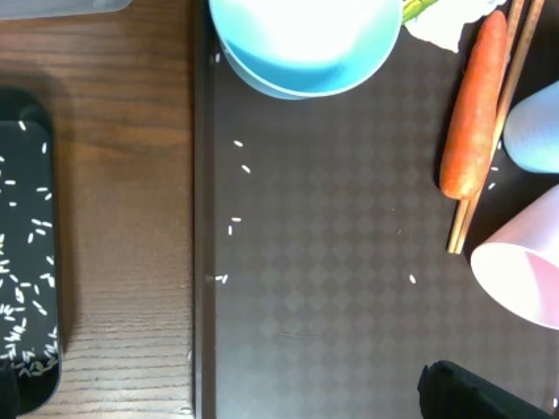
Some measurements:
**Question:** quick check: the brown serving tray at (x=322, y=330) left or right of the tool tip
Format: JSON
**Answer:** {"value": "right"}

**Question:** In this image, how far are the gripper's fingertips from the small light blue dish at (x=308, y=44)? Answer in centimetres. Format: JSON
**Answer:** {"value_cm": 26.4}

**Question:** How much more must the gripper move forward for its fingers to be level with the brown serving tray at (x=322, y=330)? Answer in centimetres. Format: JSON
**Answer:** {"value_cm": 17.0}

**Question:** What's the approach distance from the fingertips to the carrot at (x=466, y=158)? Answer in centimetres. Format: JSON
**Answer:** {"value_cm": 21.2}

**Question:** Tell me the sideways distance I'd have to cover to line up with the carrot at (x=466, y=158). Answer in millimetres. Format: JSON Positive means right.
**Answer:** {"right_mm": 166}

